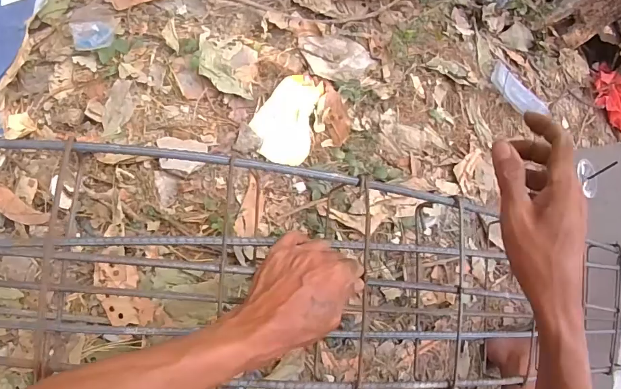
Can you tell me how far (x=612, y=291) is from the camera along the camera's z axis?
2.384 feet

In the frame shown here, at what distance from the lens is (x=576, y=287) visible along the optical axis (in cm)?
26.1

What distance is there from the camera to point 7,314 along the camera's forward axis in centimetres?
50.1

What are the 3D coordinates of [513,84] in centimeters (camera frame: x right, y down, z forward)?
(50.3, -29.5, 92.1)

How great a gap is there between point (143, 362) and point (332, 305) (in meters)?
0.178

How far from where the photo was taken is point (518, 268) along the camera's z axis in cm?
28.5

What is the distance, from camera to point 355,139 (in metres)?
0.769

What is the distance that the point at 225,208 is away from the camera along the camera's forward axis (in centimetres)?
64.3

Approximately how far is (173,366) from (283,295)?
11.9cm

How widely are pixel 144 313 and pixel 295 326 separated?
31.9 centimetres

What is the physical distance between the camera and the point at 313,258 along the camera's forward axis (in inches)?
15.35

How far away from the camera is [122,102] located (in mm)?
620

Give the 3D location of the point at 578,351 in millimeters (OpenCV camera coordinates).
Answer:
(209, 101, 251)

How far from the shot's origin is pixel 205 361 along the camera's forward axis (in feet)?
1.009

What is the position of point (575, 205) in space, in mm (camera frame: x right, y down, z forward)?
(202, -5, 271)
